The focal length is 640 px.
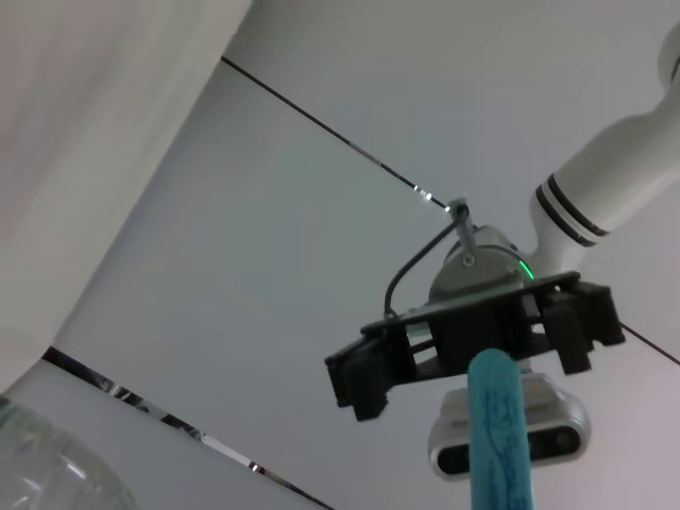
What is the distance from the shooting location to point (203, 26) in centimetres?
54.4

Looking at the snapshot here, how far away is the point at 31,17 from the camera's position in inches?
10.79

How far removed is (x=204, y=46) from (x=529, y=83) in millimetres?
368

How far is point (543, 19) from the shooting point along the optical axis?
72.1 centimetres

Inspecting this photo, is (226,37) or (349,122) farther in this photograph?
(349,122)

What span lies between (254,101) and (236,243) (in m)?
0.168

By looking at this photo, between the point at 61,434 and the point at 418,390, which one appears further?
the point at 418,390

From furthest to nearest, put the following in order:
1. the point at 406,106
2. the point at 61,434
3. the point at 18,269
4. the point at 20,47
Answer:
the point at 406,106 → the point at 18,269 → the point at 20,47 → the point at 61,434

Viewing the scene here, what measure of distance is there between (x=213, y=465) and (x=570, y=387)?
451mm

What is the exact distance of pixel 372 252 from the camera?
0.778m

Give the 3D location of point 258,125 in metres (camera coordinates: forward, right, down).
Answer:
(0.747, -0.102, -0.151)

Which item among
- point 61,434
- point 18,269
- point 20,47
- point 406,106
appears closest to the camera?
point 61,434

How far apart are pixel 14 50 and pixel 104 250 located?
467 millimetres

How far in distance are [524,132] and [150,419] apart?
1.846ft

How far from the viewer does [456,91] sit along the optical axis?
0.738 m

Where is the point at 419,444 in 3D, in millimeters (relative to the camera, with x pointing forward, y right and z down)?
(822, 92, 240)

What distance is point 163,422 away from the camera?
2.616ft

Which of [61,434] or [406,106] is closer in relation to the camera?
[61,434]

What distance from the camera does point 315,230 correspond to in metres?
0.772

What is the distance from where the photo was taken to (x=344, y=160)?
757 mm

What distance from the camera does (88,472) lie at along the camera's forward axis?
0.749 feet

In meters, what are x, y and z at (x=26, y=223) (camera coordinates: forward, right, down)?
(0.423, -0.209, -0.021)

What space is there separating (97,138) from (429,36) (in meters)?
0.413
